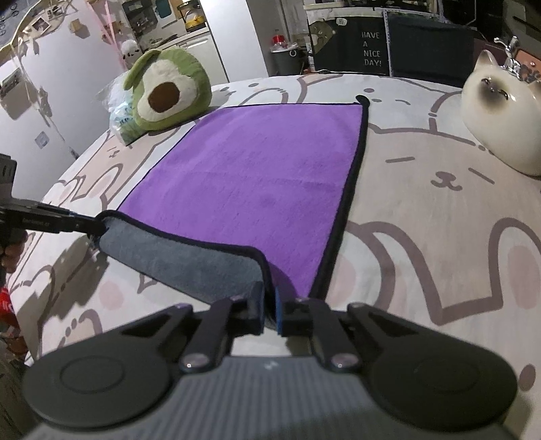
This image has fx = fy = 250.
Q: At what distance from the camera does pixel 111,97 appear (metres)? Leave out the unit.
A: 0.439
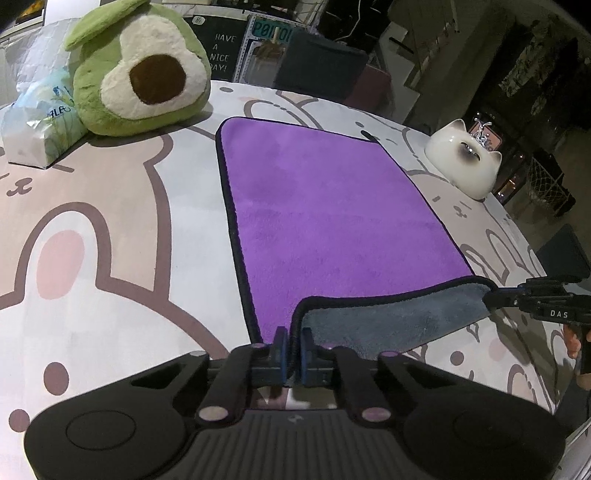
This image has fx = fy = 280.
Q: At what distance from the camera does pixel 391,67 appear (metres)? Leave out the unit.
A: 1.675
